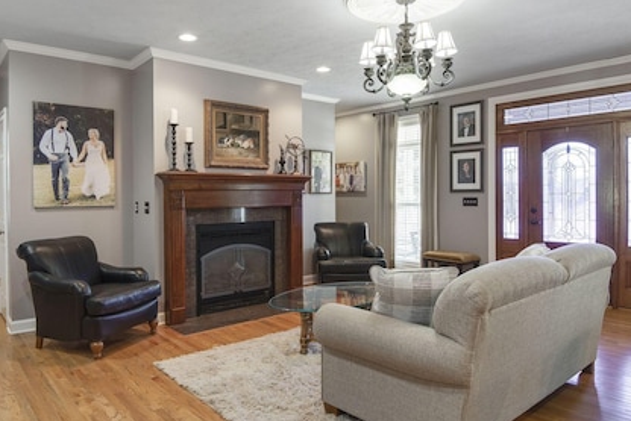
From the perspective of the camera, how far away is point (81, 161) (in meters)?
4.41

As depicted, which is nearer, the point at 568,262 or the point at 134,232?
the point at 568,262

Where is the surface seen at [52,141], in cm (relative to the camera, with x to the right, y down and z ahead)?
(-251, -66, 421)

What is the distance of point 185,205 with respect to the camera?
4512 mm

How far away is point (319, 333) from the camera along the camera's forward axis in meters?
2.52

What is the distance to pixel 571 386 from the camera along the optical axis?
10.5ft

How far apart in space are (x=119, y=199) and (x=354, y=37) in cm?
287

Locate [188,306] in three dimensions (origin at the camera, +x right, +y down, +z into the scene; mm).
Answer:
(-1307, 982, 4678)

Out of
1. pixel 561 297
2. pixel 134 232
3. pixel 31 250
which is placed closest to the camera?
pixel 561 297

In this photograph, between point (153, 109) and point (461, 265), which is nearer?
point (153, 109)

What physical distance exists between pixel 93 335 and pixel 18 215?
1473mm

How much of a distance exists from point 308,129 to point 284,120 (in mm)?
980

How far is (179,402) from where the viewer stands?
2.82 metres

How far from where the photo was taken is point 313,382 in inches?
122

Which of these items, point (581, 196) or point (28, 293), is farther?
point (581, 196)

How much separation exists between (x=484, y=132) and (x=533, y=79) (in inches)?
31.9

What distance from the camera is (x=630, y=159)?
506cm

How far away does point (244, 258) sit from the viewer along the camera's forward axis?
5211mm

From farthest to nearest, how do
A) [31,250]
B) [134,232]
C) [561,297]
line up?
[134,232], [31,250], [561,297]

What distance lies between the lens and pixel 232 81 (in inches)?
198

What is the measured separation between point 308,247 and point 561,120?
3.44 meters

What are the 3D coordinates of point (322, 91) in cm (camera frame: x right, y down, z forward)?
(8, -164, 629)

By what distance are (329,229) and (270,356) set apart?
2887mm
